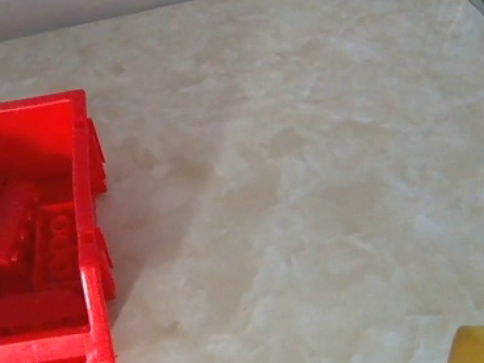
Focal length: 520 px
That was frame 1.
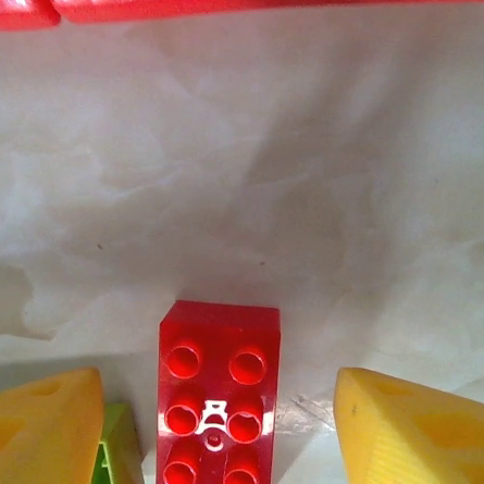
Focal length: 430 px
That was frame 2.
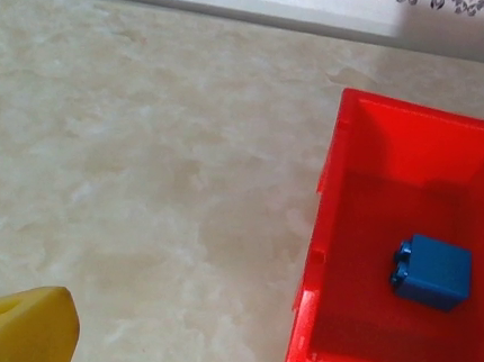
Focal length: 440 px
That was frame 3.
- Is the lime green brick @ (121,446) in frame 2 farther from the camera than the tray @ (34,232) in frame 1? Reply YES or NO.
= NO
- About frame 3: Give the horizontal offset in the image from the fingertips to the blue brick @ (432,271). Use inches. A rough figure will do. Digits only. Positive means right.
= 3
